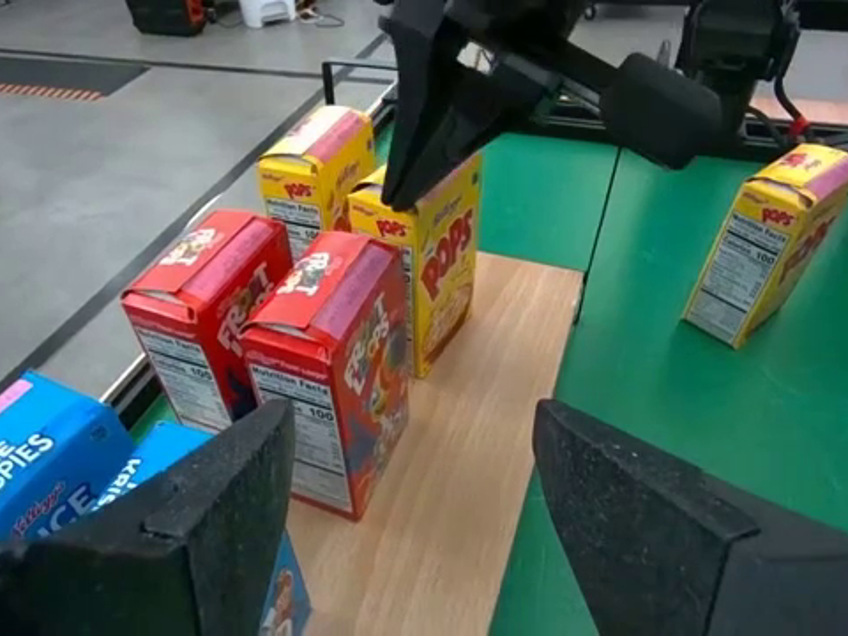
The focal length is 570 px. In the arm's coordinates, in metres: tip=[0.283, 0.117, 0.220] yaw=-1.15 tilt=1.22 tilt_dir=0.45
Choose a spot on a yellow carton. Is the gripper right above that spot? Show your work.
Yellow carton: at (788, 205)
Where the gripper would land: below the image
Gap right in the image ≈ 0.234 m
Gap up in the image ≈ 0.232 m
Image right, in the arm's axes = (cos(yaw), sin(yaw)) = (cos(-1.15), sin(-1.15)) = (0.408, -0.913)
Image up, in the arm's axes = (-sin(yaw), cos(yaw)) = (0.913, 0.408)
Move = gap right × image right + gap up × image up = 0.234 × (0.408, -0.913) + 0.232 × (0.913, 0.408) = (0.307, -0.119) m
Target = tip + move = (0.283, 0.117) + (0.307, -0.119) = (0.590, -0.002) m
Length of the move = √(0.307² + (-0.119)²) = 0.329 m
Lined up (within 0.02 m)? 0.329 ≥ 0.02, so no
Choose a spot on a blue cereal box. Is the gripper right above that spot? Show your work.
Blue cereal box: at (15, 476)
Where the gripper would land: below the image
Gap right in the image ≈ -0.123 m
Gap up in the image ≈ 0.031 m
Image right, in the arm's axes = (cos(yaw), sin(yaw)) = (cos(-1.15), sin(-1.15)) = (0.408, -0.913)
Image up, in the arm's axes = (-sin(yaw), cos(yaw)) = (0.913, 0.408)
Move = gap right × image right + gap up × image up = -0.123 × (0.408, -0.913) + 0.031 × (0.913, 0.408) = (-0.022, 0.125) m
Target = tip + move = (0.283, 0.117) + (-0.022, 0.125) = (0.261, 0.242) m
Length of the move = √((-0.022)² + 0.125²) = 0.127 m
Lined up (within 0.02 m)? 0.127 ≥ 0.02, so no
